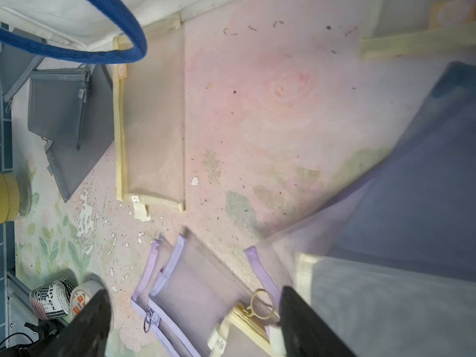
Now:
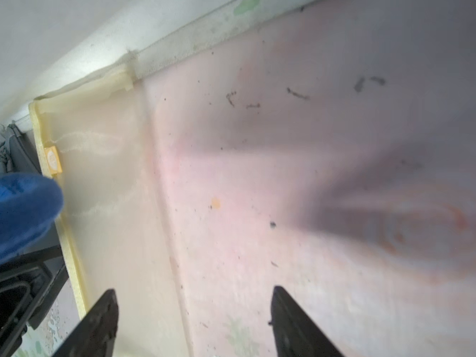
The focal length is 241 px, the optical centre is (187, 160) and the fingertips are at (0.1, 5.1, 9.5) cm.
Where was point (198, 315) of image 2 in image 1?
[189, 154]
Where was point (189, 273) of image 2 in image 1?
[189, 129]
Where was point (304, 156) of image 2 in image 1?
[251, 57]
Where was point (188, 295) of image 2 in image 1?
[186, 142]
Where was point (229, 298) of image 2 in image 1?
[208, 138]
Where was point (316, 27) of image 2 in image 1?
[263, 0]
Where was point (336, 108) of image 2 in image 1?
[266, 34]
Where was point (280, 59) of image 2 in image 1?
[248, 13]
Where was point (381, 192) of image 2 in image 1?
[277, 69]
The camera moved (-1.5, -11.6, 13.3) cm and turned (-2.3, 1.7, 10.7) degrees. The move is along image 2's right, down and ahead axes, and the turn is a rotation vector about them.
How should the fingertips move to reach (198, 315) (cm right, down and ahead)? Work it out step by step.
Same point in image 1: (189, 154)
Lens distortion: small
With the camera's turn undone = (189, 154) rotated by (2.3, -1.7, -10.7) degrees = (180, 145)
Disparity in y = 145 - 315 = -170 px
Pixels from centre = 145 - 160 = -15 px
Depth = (focal length * move down - pixels from centre * move ahead) / disparity = (241 * (-11.6) - (-15) * 13.3) / (-170) = (-2795.6 - (-199.5)) / (-170) = -2596.1 / (-170) = 15.3 cm
Right of the camera ≈ 0.6 cm
Down from the camera ≈ 9.2 cm
From the fingertips = (right, down, depth) - fingertips = (0.6, 9.2, 15.3) - (0.1, 5.1, 9.5) = (0.5, 4.1, 5.8) cm
Between the fingers? no
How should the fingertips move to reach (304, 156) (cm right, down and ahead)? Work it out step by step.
Same point in image 1: (251, 57)
Lens distortion: small, but non-square pixels can throw off triangulation
Depth ≈ 10.8 cm
Right of the camera = (x - centre x) * depth / focal length = (304 - 187) * 10.8 / 241 = 5.2 cm
Down from the camera = (y - centre y) * depth / focal length = (156 - 160) * 10.8 / 241 = -0.2 cm
From the fingertips = (right, down, depth) - fingertips = (5.2, -0.2, 10.8) - (0.1, 5.1, 9.5) = (5.1, -5.3, 1.3) cm
Between the fingers? no
